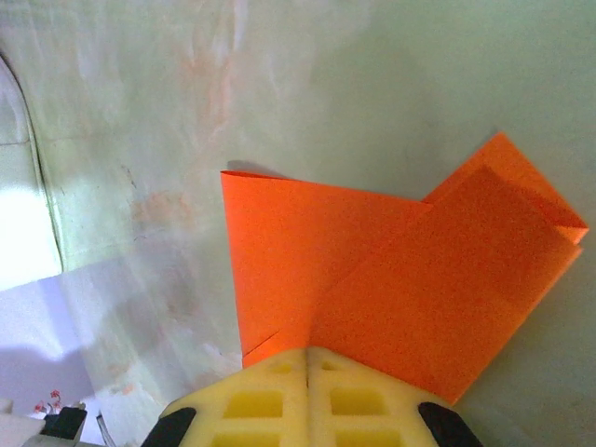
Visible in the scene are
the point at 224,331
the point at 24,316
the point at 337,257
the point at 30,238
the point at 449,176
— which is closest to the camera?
the point at 449,176

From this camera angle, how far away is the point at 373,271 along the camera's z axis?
7.1cm

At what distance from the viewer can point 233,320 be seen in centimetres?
12.6

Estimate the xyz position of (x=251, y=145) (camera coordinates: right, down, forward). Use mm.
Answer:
(-12, -20, 91)

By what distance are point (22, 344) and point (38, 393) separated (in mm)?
89

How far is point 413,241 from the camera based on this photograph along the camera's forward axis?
6.3 centimetres

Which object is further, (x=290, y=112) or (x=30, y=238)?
(x=30, y=238)

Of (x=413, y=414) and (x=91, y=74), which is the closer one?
(x=413, y=414)

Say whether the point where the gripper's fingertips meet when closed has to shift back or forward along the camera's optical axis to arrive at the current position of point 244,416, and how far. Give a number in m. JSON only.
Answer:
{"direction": "back", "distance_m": 0.021}

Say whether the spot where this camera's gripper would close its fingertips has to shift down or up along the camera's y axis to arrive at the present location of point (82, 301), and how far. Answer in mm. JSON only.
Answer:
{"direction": "down", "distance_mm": 48}

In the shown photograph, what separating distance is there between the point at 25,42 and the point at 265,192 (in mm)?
288

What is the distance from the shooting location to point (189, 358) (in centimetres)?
17.1

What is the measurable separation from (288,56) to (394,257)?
4.6cm

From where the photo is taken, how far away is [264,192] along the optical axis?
0.296ft

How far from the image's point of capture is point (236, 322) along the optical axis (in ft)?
0.407

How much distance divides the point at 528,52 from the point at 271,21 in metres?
0.051

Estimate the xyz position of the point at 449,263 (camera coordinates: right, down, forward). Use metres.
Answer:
(0.024, 0.006, 0.059)

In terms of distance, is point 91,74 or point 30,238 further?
point 30,238

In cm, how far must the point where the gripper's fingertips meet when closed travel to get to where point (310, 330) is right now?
1.0

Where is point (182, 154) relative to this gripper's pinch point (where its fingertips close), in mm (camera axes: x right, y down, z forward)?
(-41, -60, 28)

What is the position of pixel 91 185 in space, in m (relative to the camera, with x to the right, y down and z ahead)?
(-0.132, -0.024, 0.227)

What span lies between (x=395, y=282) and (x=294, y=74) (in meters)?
0.046

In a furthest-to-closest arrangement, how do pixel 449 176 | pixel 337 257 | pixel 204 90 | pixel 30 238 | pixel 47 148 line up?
pixel 30 238, pixel 47 148, pixel 204 90, pixel 337 257, pixel 449 176

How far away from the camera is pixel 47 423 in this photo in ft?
0.394

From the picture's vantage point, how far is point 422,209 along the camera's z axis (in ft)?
0.198

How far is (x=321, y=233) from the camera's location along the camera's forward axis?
0.079 metres

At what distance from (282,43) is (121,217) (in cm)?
15.6
